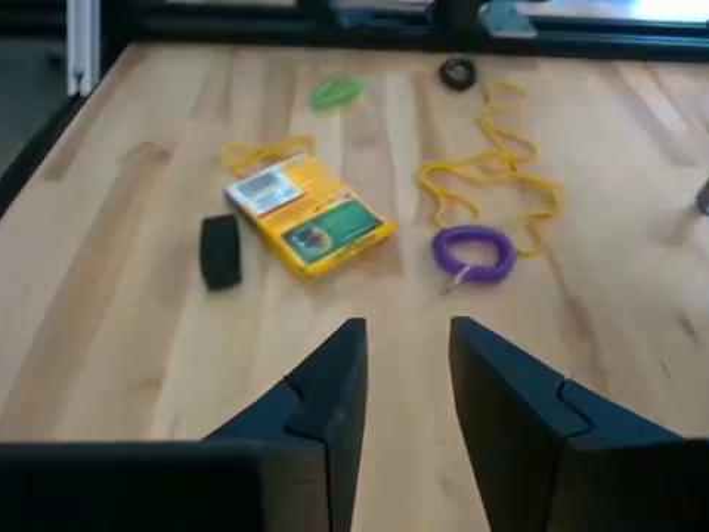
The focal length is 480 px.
In this photo, does the spot at column 62, row 377 lie less than 10 centimeters from the point the shot was taken from? -> no
Give me the range from the camera to the spot at column 222, row 195. -> 35.8 centimeters
In three-dimensional space, how far apart are the spot at column 62, row 377 and the spot at column 107, row 98? -> 29.6 centimeters
Please report the distance between the lens and the spot at column 529, row 107. -> 45.8 centimeters
I'd like the distance from the camera to the spot at column 597, row 74. -> 50.8 centimeters
For this image, determine the depth of the spot at column 700, row 426. -> 24.7 centimeters
